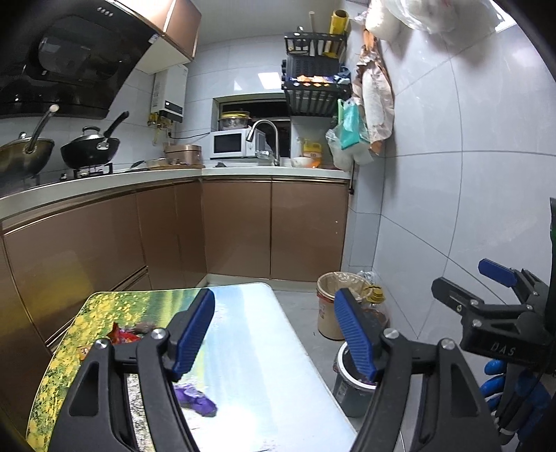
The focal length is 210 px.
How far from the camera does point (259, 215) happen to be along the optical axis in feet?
4.238

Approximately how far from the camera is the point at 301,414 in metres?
0.240

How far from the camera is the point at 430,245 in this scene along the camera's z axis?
1.844 feet

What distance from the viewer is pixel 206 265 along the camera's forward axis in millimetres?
1432

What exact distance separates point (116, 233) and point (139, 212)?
0.512 ft

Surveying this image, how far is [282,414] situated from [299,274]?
3.762 feet

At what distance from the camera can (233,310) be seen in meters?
0.505

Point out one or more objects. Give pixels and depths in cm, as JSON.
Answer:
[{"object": "table", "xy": [250, 348], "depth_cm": 38.6}, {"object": "grey bin", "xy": [351, 393], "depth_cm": 49.5}]

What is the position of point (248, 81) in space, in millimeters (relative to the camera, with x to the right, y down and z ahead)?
(-243, -1366, 1546)

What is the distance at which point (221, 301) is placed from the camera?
21.11 inches

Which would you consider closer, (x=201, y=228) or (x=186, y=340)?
(x=186, y=340)

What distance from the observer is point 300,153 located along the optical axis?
1642 mm

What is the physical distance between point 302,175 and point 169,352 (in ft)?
3.939

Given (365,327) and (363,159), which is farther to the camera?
(363,159)

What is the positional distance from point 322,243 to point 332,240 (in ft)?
0.211

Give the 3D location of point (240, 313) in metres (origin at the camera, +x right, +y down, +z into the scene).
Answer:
(-0.085, 0.194, 0.496)

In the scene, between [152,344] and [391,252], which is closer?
[152,344]

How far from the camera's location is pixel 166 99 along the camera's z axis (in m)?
1.281
